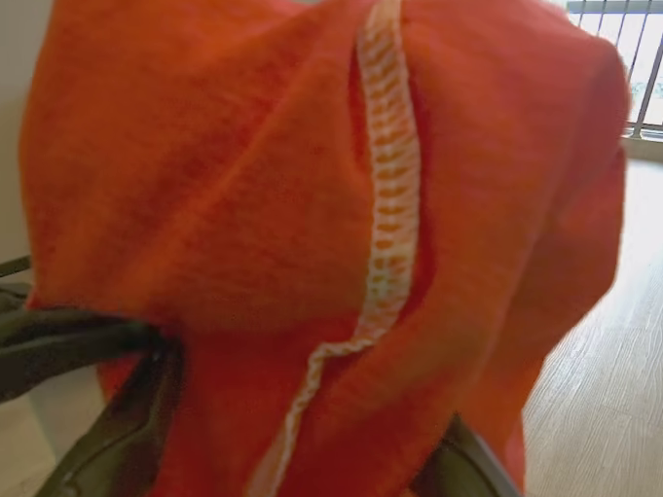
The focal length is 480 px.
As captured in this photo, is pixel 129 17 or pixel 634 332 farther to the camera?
pixel 634 332

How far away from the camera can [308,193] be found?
0.07 m

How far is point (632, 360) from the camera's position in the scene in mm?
1085

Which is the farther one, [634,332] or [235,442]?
[634,332]

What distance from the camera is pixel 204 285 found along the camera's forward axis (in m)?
0.08

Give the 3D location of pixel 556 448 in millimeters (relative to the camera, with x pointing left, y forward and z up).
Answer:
(-365, 819, -329)

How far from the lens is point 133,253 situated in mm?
84

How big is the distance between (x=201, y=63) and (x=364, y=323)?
4.9 cm

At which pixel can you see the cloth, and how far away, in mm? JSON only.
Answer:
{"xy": [283, 213], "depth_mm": 75}

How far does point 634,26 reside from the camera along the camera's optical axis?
3.02 metres

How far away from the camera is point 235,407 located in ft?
0.28

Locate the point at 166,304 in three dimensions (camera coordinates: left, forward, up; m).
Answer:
(0.029, 0.083, -0.010)

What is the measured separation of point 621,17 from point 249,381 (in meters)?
3.66

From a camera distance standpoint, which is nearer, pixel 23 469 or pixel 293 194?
pixel 293 194

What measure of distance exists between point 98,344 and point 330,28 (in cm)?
7.0

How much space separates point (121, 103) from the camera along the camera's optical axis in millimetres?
80

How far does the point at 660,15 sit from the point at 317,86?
143.25 inches

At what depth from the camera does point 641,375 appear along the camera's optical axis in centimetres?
103.3
